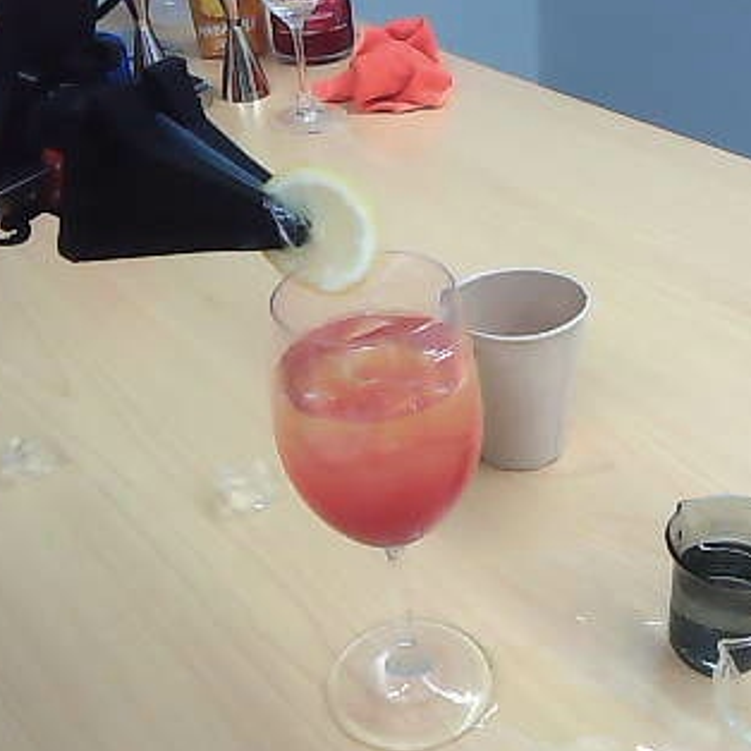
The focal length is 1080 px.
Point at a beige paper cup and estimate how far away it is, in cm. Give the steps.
Pixel: (522, 312)
Opposite edges: (524, 269), (524, 467)
Apparent span = 467 - 269 = 198 px
Real span ≈ 11.0 cm
Distance = focal length × real span / apparent span = 1080 × 11.0 / 198 = 60.0 cm
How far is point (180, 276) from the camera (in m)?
0.822
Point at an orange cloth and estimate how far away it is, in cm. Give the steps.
Pixel: (393, 72)
Opposite edges: (374, 28), (387, 111)
Apparent span = √((387 - 374)² + (111 - 28)²) = 84 px
Real span ≈ 8.6 cm
Distance = focal length × real span / apparent span = 1080 × 8.6 / 84 = 110.6 cm
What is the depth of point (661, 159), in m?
0.929
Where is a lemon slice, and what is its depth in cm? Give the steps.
Pixel: (336, 257)
Opposite edges: (320, 171), (320, 288)
Apparent span = 288 - 171 = 117 px
Real span ≈ 4.1 cm
Distance = focal length × real span / apparent span = 1080 × 4.1 / 117 = 37.8 cm
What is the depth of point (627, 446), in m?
0.619
